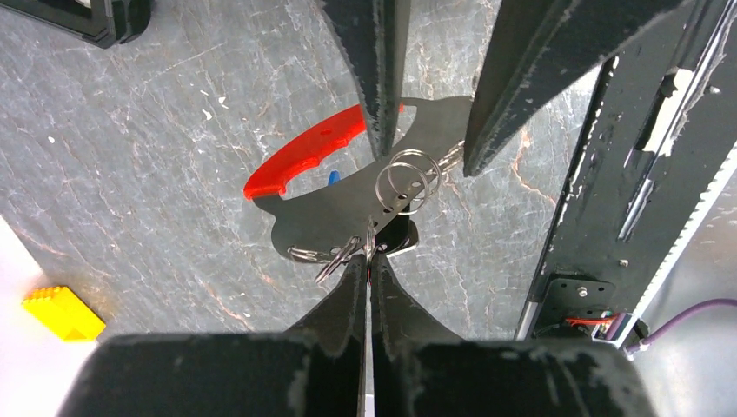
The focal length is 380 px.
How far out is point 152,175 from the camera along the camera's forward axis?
0.427 m

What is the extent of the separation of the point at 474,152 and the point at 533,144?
27.1cm

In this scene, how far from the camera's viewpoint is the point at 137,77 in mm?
359

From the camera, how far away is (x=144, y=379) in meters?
0.031

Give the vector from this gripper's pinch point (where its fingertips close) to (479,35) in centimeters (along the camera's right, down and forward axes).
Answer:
(8.4, -15.6, 14.5)

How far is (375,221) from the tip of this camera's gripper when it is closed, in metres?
0.014

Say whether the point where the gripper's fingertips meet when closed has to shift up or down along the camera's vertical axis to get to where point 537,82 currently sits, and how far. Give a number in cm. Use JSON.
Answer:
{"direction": "up", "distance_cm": 4.3}

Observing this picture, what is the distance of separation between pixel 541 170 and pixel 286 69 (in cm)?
25.2

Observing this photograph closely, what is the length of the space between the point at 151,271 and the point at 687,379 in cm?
74.9

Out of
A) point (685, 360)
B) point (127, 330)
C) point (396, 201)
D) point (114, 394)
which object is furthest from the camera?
point (127, 330)

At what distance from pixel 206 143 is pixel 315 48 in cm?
16.1

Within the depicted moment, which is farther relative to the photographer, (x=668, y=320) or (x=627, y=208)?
(x=668, y=320)

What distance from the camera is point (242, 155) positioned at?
393 millimetres

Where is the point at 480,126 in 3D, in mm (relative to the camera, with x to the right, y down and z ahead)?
(26, -21, 94)

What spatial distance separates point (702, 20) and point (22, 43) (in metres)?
0.576

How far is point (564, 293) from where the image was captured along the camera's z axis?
0.437 m

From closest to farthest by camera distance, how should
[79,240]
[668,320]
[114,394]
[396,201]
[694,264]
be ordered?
[114,394], [396,201], [694,264], [668,320], [79,240]

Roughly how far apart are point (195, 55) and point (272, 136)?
0.098 metres

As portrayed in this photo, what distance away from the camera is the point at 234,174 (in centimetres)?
40.9

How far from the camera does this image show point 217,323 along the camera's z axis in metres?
0.583

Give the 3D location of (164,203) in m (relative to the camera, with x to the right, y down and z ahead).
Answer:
(-0.253, -0.007, 0.450)

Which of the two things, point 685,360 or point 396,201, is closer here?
point 396,201

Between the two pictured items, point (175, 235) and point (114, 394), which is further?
point (175, 235)

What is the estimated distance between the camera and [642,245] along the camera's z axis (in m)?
0.382

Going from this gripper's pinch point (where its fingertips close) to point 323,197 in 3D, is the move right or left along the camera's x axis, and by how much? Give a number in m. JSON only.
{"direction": "left", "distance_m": 0.020}

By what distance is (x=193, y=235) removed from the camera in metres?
0.476

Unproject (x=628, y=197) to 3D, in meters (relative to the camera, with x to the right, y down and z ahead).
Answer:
(0.242, -0.012, 0.355)
